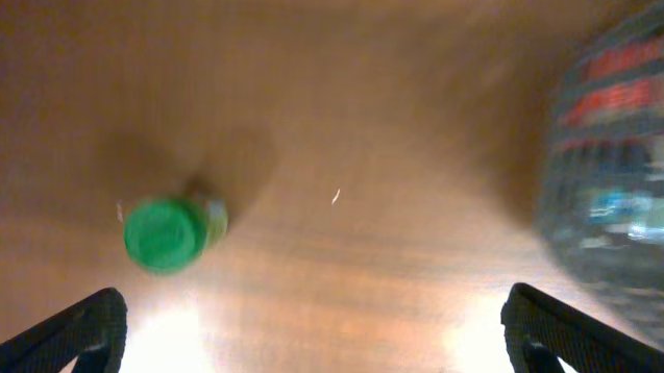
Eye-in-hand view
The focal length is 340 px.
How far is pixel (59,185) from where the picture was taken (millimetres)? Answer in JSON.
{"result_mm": 376}
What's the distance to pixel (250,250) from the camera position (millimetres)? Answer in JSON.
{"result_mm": 371}
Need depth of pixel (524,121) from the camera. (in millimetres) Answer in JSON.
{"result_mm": 334}
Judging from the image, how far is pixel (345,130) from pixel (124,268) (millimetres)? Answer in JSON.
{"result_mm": 295}
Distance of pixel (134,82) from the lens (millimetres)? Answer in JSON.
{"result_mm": 355}
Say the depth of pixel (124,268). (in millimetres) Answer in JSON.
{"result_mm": 384}
